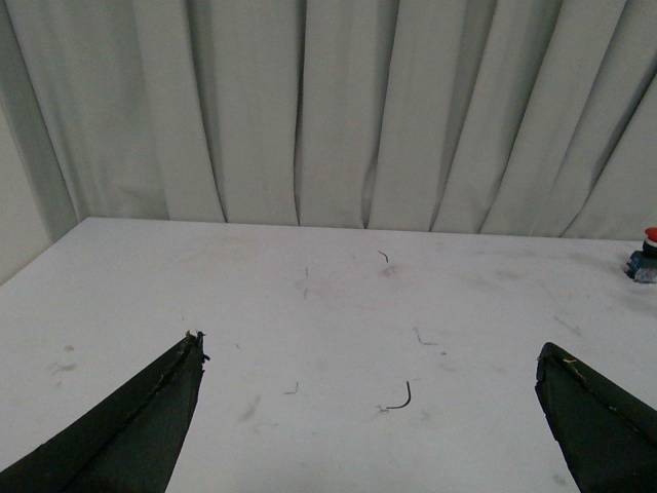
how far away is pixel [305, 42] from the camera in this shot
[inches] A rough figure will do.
21 inches
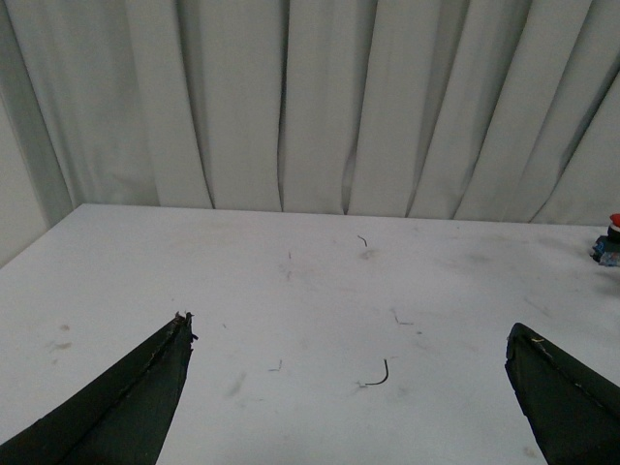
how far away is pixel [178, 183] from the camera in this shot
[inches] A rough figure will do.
26 inches
